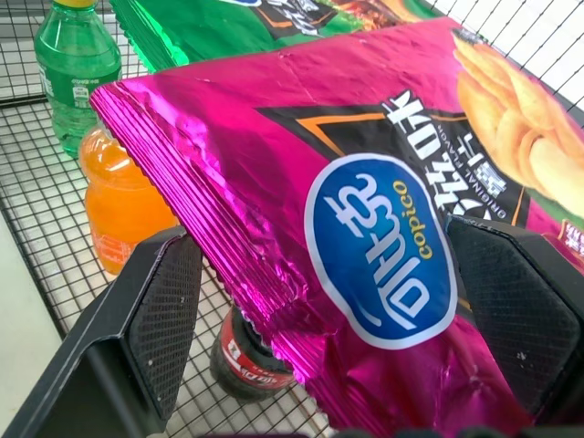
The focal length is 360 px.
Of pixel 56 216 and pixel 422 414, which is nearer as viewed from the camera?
pixel 422 414

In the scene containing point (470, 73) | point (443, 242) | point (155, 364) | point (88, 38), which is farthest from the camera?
point (88, 38)

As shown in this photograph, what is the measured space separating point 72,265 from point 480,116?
0.288 m

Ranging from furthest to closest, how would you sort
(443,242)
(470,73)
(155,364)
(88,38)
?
(88,38) → (470,73) → (443,242) → (155,364)

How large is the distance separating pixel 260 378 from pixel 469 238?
151 mm

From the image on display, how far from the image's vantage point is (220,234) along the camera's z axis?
87mm

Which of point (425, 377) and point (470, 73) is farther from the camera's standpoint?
point (470, 73)

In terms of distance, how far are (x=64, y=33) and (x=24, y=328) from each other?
204 mm

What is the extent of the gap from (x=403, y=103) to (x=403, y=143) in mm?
21

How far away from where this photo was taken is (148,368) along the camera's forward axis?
6.6cm

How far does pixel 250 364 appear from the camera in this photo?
7.60 inches

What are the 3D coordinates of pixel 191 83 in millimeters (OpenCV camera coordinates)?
(-27, -38, 101)

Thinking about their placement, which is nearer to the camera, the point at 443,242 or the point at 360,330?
the point at 360,330

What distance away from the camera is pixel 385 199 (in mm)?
105

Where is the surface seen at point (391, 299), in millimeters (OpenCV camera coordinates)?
(27, 21, 94)

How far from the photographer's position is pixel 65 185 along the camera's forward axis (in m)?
0.317

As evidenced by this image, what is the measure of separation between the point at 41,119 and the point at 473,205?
1.288 feet

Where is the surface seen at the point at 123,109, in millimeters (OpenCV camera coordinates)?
(-43, -28, 94)

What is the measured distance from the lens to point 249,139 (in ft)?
0.318

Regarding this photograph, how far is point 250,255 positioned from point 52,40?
0.869 feet

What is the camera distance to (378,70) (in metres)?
0.136

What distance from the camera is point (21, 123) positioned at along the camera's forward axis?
0.341 metres

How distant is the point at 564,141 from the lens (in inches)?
6.61
